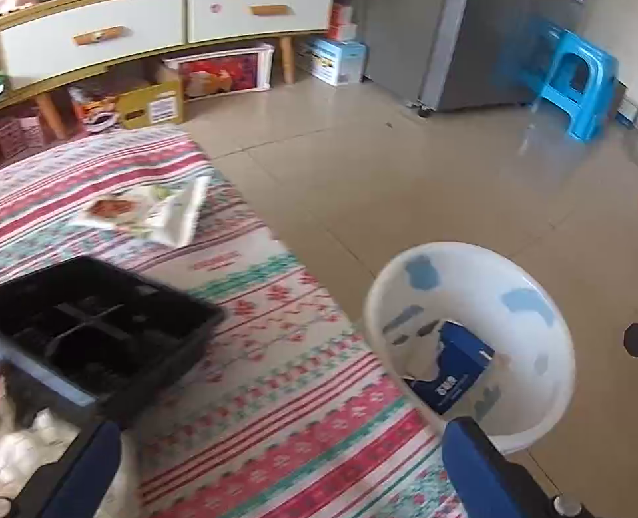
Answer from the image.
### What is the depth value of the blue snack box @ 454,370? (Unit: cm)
Around 40.1 cm

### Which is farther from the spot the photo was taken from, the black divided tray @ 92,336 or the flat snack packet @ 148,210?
The flat snack packet

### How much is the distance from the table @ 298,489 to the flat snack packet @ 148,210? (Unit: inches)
Around 9.2 in

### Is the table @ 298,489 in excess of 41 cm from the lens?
No

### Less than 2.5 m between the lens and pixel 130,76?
Yes

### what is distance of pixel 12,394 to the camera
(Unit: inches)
Around 6.0 in

